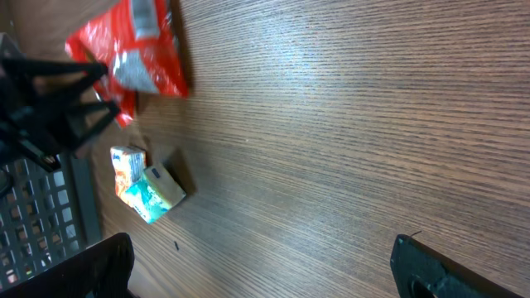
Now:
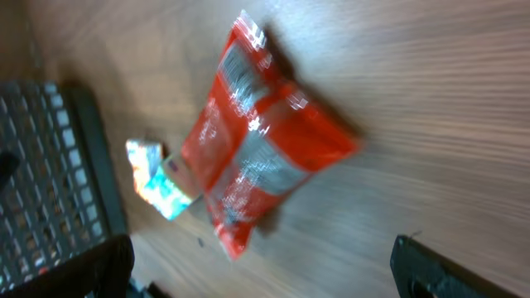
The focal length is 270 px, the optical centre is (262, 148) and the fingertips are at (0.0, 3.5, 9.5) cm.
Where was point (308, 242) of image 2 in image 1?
[271, 246]
